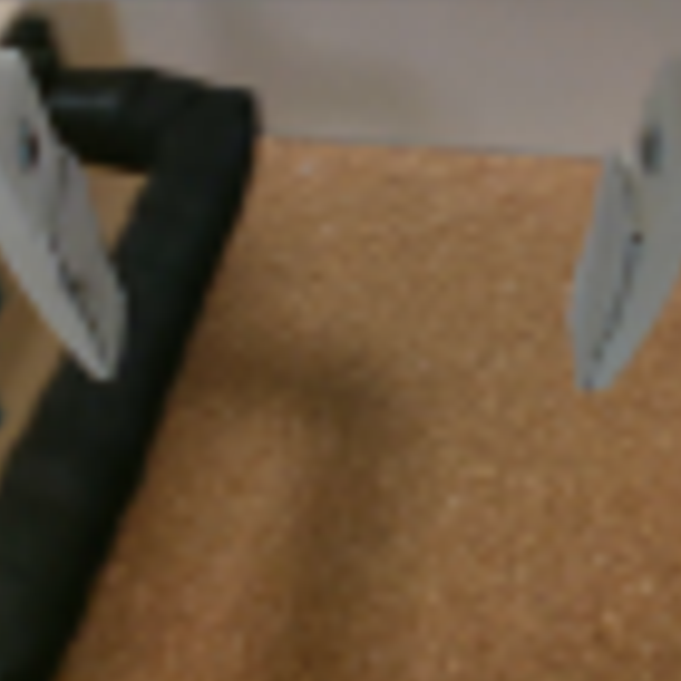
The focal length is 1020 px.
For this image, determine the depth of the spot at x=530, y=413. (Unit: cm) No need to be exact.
43 cm

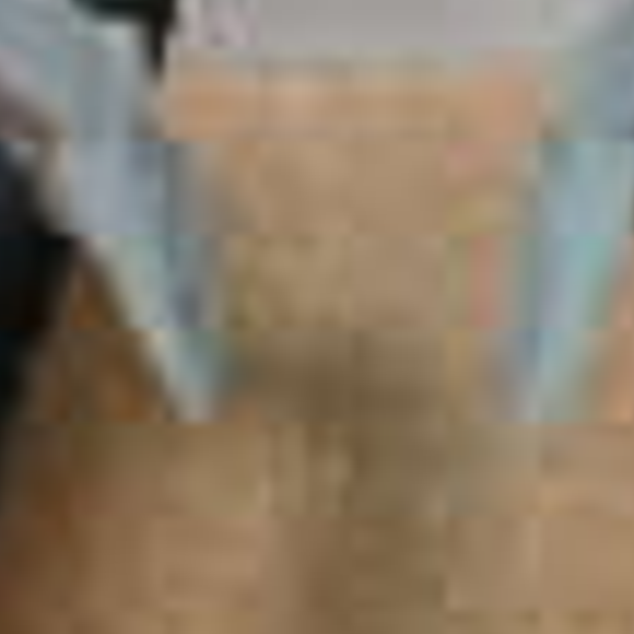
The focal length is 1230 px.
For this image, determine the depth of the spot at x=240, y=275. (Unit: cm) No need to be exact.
41 cm

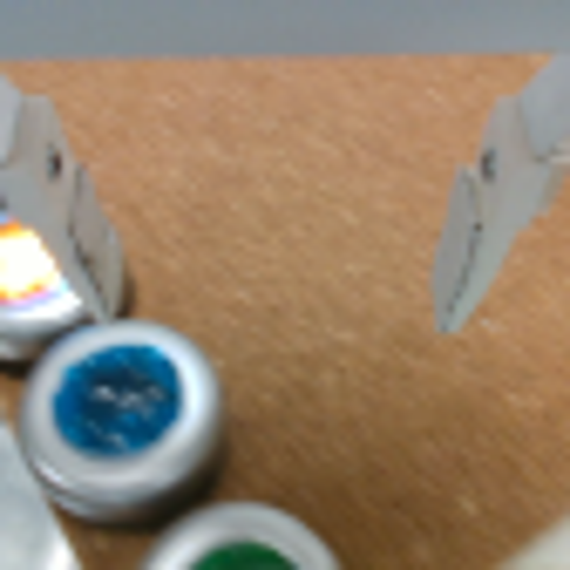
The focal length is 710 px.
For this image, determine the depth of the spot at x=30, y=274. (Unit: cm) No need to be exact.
27 cm

